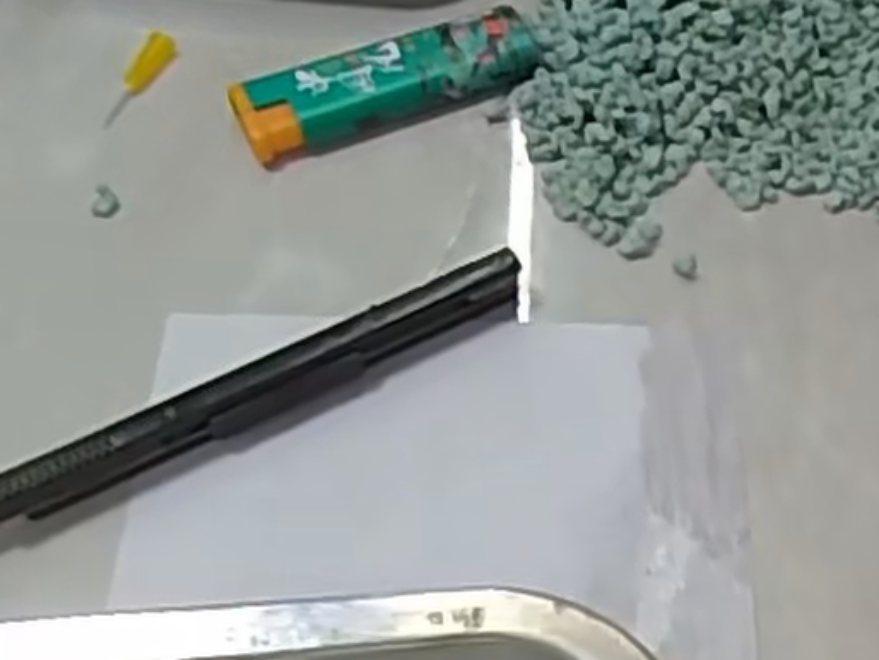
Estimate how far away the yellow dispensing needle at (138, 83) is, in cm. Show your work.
Edge pixels: (176, 43), (105, 122)
Real size ≈ 2.8 cm
Size in pixels = √((176 - 105)² + (122 - 43)²) = 106 px
Focal length ≈ 1290 px
Depth = focal length × real size / size in pixels = 1290 × 2.8 / 106 = 34.1 cm
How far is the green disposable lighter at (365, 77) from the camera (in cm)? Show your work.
Edge pixels: (240, 127), (536, 34)
Real size ≈ 8.2 cm
Size in pixels = √((536 - 240)² + (127 - 34)²) = 310 px
Depth = focal length × real size / size in pixels = 1290 × 8.2 / 310 = 34.1 cm
